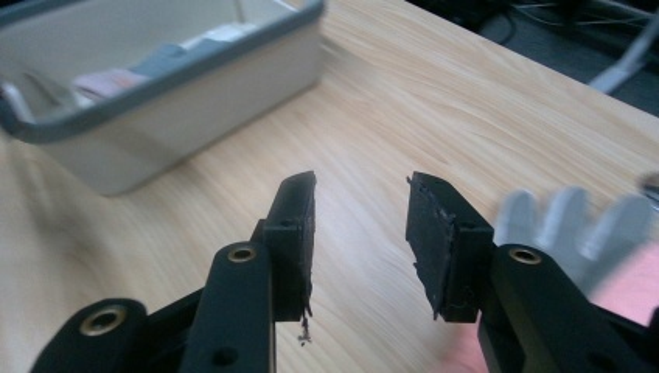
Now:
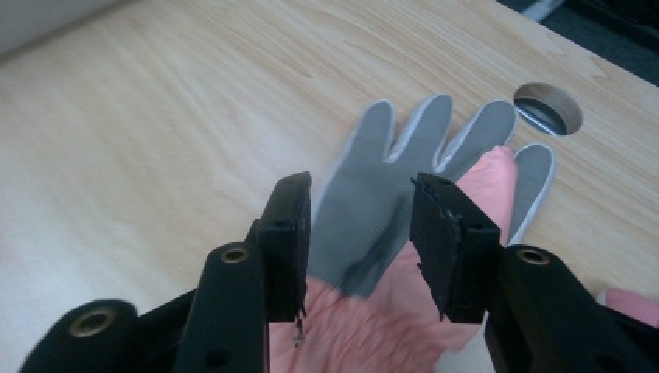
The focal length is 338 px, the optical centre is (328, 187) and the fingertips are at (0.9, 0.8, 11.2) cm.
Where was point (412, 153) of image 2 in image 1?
[561, 240]
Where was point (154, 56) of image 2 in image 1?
[318, 143]
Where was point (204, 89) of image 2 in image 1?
[361, 171]
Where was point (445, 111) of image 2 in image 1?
[584, 202]
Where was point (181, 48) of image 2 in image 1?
[338, 137]
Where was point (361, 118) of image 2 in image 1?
[506, 205]
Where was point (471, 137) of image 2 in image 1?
[616, 229]
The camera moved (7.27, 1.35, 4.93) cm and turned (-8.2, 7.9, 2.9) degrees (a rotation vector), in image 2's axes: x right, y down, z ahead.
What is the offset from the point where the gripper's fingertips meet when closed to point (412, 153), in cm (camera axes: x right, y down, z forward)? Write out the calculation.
Match in image 1: (561, 240)
Lens distortion: small
Corrected for the turn = (561, 240) rotated by (8.2, -7.9, -2.9) degrees = (497, 179)
Shift in x = 497 − 412 = 85 px
Pixels from centre = 497 − 328 = 169 px
Depth = (focal length × move right − pixels from centre × move ahead) / shift = (338 × 7.27 − 169 × 4.93) / 85 = (2457.26 − 833.17) / 85 = 1624.09 / 85 = 19.1 cm
Right of the camera = (x − centre x) × depth / focal length = (412 − 328) × 19.1 / 338 = 4.7 cm
Down from the camera = (y − centre y) × depth / focal length = (153 − 187) × 19.1 / 338 = -1.9 cm
From the fingertips = (right, down, depth) − fingertips = (4.7, -1.9, 19.1) − (0.9, 0.8, 11.2) = (3.8, -2.7, 7.9) cm
Is that point where the fingertips would close? no
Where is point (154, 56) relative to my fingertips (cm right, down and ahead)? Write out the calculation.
Match in image 1: (318, 143)
Lens distortion: small
Corrected for the turn = (318, 143) rotated by (8.2, -7.9, -2.9) degrees = (266, 93)
Shift in x = 266 − 154 = 112 px
Pixels from centre = 266 − 328 = -62 px
Depth = (focal length × move right − pixels from centre × move ahead) / shift = (338 × 7.27 − (-62) × 4.93) / 112 = (2457.26 − (-305.66)) / 112 = 2762.92 / 112 = 24.7 cm
Right of the camera = (x − centre x) × depth / focal length = (154 − 328) × 24.7 / 338 = -12.7 cm
Down from the camera = (y − centre y) × depth / focal length = (56 − 187) × 24.7 / 338 = -9.6 cm
From the fingertips = (right, down, depth) − fingertips = (-12.7, -9.6, 24.7) − (0.9, 0.8, 11.2) = (-13.6, -10.4, 13.5) cm
Is that point where the fingertips would close? no
